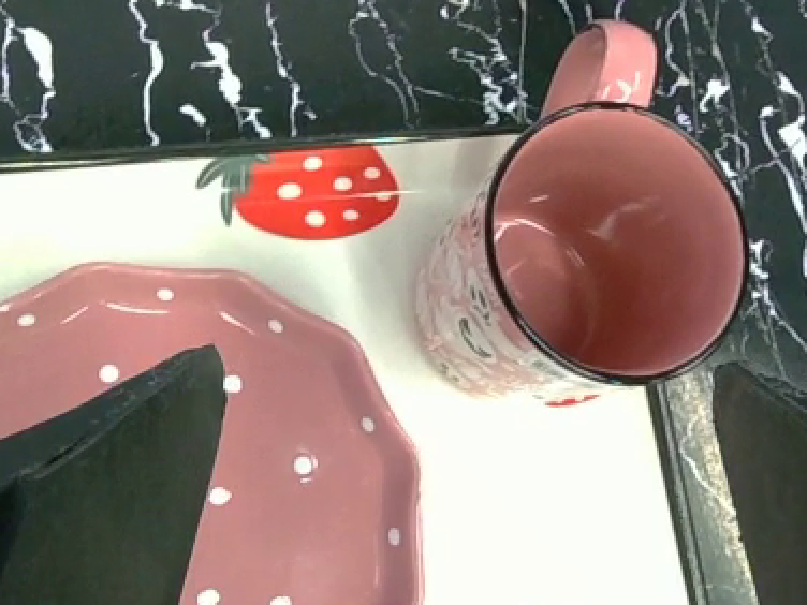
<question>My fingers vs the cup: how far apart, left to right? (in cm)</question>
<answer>right: 4.5 cm</answer>
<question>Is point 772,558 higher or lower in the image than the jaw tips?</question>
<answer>lower</answer>
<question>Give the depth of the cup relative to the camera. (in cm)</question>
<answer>35.5 cm</answer>
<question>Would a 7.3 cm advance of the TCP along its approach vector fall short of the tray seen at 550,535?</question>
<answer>no</answer>
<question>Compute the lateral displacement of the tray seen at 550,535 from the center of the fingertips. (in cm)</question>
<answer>right: 2.9 cm</answer>
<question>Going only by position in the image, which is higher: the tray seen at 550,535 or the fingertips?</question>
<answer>the fingertips</answer>
